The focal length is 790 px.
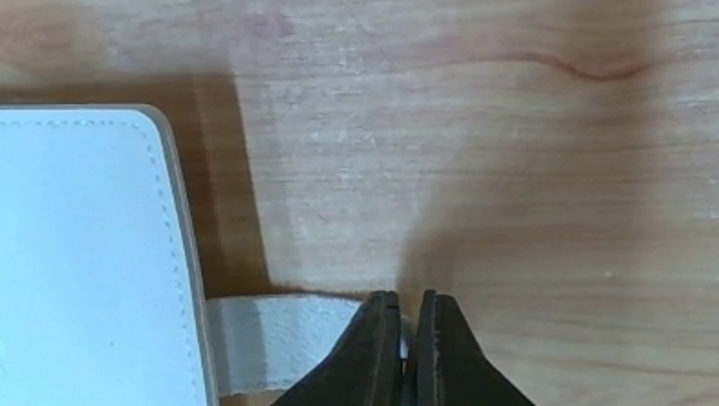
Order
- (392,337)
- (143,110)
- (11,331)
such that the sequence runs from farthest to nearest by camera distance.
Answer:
1. (11,331)
2. (143,110)
3. (392,337)

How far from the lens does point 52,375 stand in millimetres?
179

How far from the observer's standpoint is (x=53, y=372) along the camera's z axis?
0.18 m

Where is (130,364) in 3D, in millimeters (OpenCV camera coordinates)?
(-49, 35, 171)

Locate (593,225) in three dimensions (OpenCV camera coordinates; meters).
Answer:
(0.043, 0.004, 0.142)

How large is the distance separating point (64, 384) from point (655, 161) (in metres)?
0.14

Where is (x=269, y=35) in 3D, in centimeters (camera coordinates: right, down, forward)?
(-1.6, -3.1, 14.6)

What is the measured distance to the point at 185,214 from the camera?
153 millimetres

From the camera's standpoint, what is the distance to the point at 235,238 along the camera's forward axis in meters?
0.16

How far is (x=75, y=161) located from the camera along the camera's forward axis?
0.508ft

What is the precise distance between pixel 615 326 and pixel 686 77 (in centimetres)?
4.9

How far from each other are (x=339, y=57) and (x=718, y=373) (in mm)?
93

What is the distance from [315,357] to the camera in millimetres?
168

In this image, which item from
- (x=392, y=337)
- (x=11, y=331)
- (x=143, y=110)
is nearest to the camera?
(x=392, y=337)

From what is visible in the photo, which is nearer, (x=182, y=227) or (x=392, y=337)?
(x=392, y=337)

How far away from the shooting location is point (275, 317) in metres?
0.17

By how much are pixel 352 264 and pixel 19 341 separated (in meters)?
0.08

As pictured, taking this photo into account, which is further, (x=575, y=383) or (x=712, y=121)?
(x=575, y=383)

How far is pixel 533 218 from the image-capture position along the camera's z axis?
14.5 centimetres

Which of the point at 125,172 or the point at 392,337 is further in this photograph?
the point at 125,172

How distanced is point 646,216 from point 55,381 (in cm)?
13.2

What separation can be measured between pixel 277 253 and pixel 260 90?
0.111 feet

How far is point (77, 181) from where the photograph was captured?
0.16m
